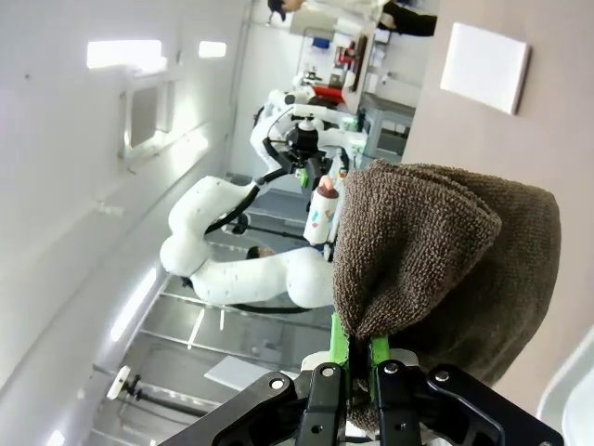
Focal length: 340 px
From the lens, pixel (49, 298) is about 71 inches away.
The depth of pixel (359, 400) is 5 inches.
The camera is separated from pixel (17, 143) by 51 inches.
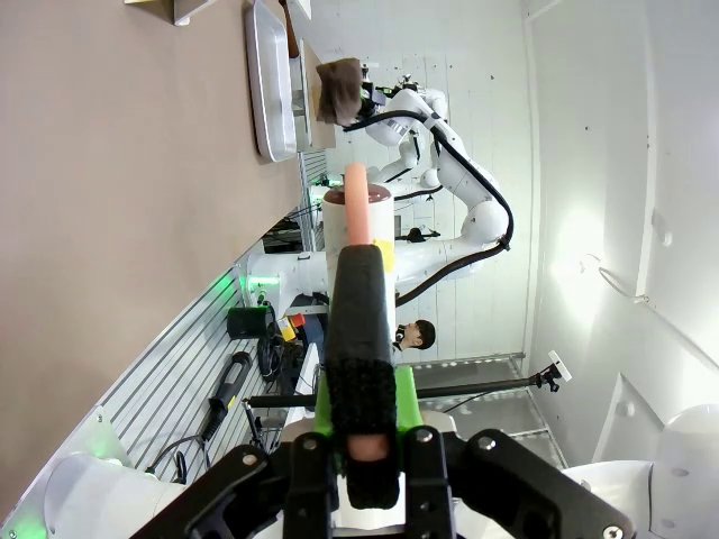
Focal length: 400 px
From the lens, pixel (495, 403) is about 160 inches away.
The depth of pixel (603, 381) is 108 inches.
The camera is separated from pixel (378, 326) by 5 inches.
